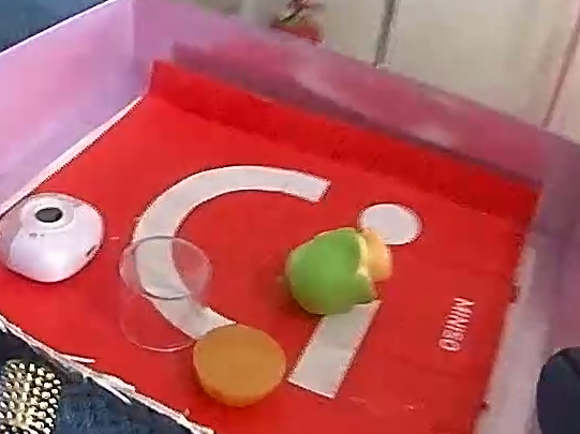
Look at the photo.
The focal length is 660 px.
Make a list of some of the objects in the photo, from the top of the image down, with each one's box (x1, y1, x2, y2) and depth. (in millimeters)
1. green toy figure: [285, 228, 392, 316]; 281 mm
2. clear plastic cup: [120, 237, 211, 353]; 304 mm
3. orange round disc: [193, 325, 286, 407]; 253 mm

